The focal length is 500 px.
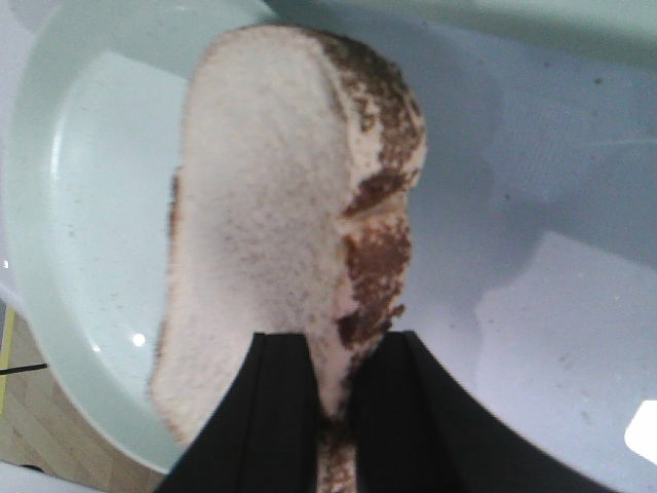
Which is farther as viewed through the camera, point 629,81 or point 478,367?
point 478,367

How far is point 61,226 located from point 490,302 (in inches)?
7.90

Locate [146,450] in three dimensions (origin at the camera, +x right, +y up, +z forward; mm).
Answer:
(-73, -87, 207)

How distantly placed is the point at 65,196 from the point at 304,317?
0.176m

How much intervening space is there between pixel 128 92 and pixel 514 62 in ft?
0.494

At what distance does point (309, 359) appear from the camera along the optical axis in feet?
0.336

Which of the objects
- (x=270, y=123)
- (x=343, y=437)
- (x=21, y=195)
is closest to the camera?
(x=343, y=437)

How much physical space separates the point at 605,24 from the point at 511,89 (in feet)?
0.084

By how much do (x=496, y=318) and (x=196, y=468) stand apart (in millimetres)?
101

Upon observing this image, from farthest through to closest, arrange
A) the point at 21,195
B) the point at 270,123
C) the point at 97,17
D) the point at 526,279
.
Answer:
the point at 21,195 > the point at 97,17 > the point at 526,279 > the point at 270,123

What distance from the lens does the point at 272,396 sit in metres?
0.086

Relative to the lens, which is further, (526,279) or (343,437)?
(526,279)

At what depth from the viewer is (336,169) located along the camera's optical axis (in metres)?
0.104

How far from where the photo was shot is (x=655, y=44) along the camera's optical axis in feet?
0.396

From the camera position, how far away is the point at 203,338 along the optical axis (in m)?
0.159

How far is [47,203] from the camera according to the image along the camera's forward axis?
0.242 metres

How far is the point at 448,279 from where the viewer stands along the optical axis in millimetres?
153

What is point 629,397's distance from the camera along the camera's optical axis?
0.435 ft

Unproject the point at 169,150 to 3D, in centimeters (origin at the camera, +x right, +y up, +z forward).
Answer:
(-6.2, 3.3, 20.1)

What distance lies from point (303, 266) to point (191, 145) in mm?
67

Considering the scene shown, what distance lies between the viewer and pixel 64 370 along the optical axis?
0.754 feet

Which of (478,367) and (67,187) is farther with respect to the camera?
(67,187)

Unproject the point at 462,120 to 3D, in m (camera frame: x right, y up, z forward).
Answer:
(0.039, 0.033, 0.146)
